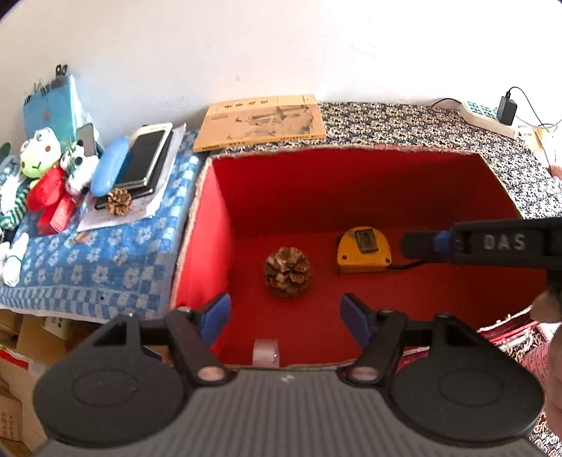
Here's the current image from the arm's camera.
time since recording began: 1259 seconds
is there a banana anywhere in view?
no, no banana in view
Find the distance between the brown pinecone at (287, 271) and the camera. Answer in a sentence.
The image puts the brown pinecone at (287, 271) at a depth of 25.2 centimeters.
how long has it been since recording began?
1259 seconds
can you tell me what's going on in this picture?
a black gripper with blue tips is held in front of an open box with a red inside, with a table of assorted items and a blue patterned cloth off to the left.
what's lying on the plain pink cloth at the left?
the cloth is blue and patterned, not plain pink
